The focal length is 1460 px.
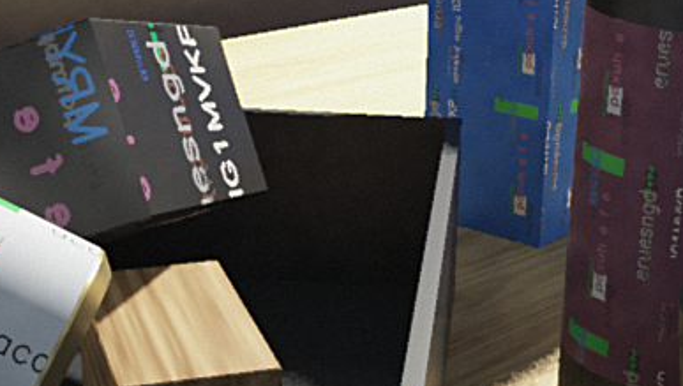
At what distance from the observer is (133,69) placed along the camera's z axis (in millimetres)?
457

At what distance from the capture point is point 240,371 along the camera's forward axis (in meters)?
0.391

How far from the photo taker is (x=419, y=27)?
1072 mm

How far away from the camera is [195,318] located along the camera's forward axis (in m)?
0.424

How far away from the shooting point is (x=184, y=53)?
496 millimetres

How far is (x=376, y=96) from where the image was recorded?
0.892m
